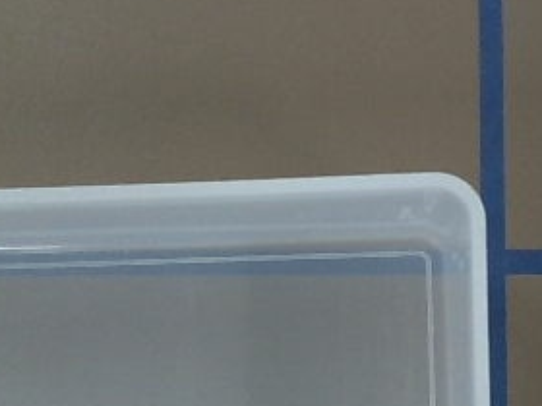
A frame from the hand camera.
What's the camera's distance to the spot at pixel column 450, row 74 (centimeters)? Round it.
37 cm
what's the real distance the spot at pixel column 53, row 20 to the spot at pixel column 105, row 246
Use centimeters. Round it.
10 cm
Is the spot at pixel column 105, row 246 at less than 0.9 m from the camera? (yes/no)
yes
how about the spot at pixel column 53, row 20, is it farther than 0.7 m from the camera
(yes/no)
no
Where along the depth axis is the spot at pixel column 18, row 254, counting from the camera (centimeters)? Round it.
39 cm
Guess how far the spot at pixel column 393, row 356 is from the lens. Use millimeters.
358 mm
